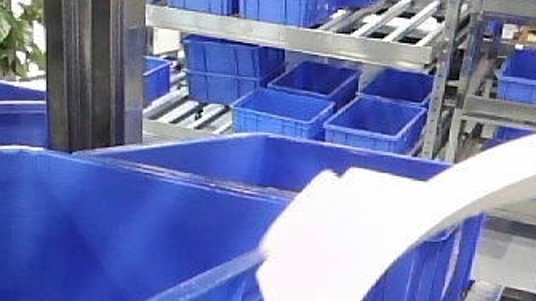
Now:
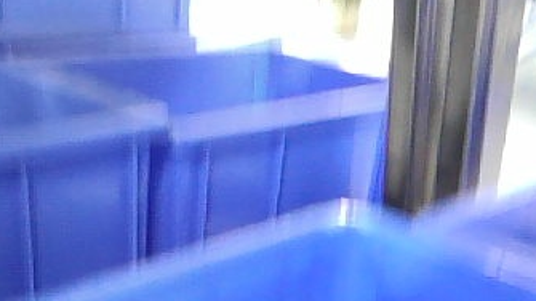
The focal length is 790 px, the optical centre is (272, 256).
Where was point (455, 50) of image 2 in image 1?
[96, 56]
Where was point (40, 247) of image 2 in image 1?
out of view
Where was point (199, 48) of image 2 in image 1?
out of view
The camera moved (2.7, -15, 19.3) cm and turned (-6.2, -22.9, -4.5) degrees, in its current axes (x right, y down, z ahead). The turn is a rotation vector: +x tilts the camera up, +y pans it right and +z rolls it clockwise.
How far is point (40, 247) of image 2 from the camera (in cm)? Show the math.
In image 1: out of view, so can't triangulate
Estimated depth ~ 60.8 cm
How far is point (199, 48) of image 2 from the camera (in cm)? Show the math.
In image 1: out of view, so can't triangulate
Estimated depth ~ 100.5 cm
